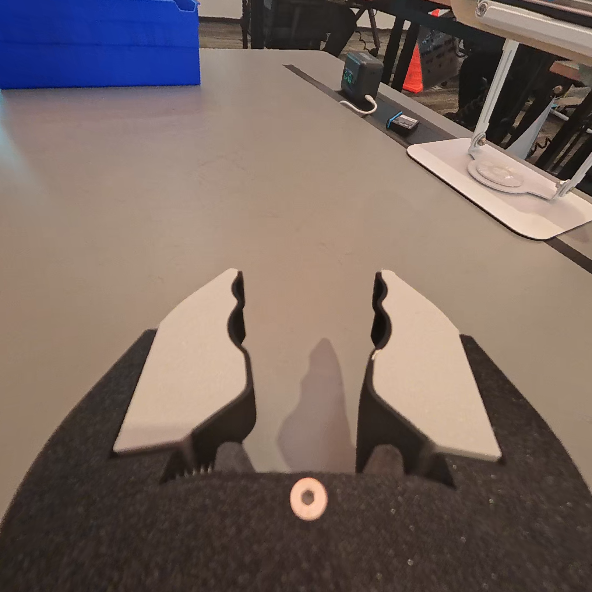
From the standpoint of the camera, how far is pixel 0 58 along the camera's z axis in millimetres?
381

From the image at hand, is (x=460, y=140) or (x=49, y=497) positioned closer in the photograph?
(x=49, y=497)

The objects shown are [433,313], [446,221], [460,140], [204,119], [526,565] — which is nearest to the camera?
[526,565]

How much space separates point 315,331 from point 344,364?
0.104 ft

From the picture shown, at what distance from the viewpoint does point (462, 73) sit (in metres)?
2.050

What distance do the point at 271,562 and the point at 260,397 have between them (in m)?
0.143

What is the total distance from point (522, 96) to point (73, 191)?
1838mm

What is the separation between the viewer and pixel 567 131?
1.393 m

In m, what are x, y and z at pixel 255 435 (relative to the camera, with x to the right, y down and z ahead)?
(-0.022, 0.078, 0.169)

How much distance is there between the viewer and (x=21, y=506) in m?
0.054

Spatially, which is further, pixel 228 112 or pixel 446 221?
pixel 228 112

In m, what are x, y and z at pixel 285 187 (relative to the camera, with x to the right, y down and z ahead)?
(-0.011, -0.122, 0.334)

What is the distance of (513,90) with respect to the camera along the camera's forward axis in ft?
5.460

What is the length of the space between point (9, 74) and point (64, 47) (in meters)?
0.076

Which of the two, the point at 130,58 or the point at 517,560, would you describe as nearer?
the point at 517,560

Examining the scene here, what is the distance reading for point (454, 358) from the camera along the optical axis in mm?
80

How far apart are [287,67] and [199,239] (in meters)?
0.563

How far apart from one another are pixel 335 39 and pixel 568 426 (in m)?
2.898

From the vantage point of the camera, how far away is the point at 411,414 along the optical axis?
2.59 inches

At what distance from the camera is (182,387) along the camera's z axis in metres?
0.074

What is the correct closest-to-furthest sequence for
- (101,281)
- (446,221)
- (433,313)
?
(433,313) < (101,281) < (446,221)

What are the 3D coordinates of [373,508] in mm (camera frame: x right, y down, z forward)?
(13, 34, 48)

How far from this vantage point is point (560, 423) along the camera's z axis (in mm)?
186
